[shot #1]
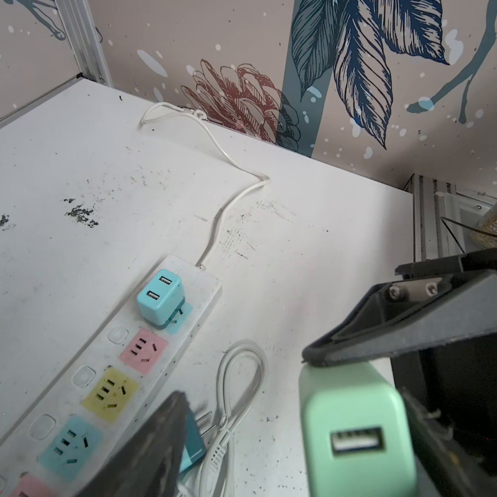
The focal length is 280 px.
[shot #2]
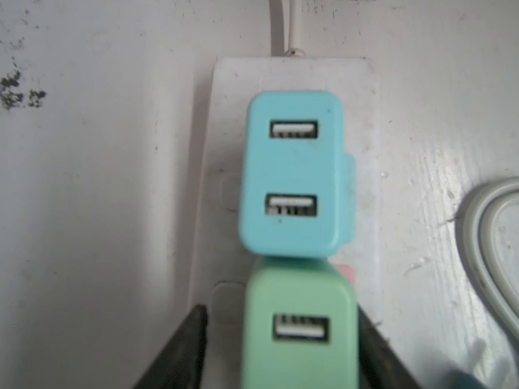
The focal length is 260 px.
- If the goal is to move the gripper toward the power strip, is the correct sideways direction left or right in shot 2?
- right
